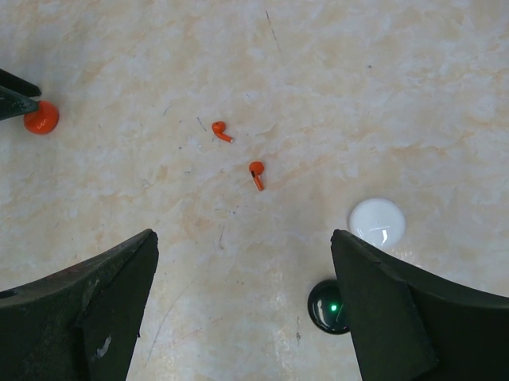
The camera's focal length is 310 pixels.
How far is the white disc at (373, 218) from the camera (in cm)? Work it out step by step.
True size: about 4.8 cm
Edges: (355, 207), (402, 236)
Apparent size = sqrt((402 - 355)^2 + (236 - 207)^2) = 55 px
Distance = focal length * true size / apparent size = 310 * 4.8 / 55 = 27.1 cm
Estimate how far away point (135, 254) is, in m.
0.118
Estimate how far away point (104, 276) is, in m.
0.092
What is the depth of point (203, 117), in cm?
38.2
